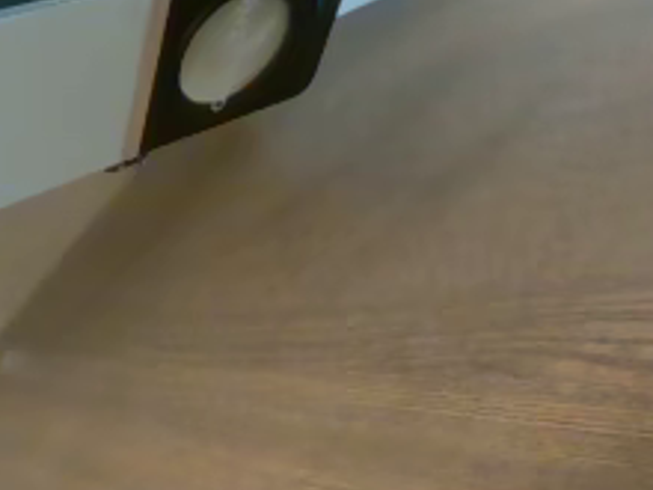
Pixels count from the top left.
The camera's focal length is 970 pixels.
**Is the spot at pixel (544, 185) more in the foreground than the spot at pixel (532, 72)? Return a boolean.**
true

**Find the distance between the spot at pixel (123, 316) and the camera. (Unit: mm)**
773 millimetres

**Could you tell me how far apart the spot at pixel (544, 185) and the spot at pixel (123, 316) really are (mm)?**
410 millimetres

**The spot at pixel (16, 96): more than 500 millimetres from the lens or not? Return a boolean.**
false

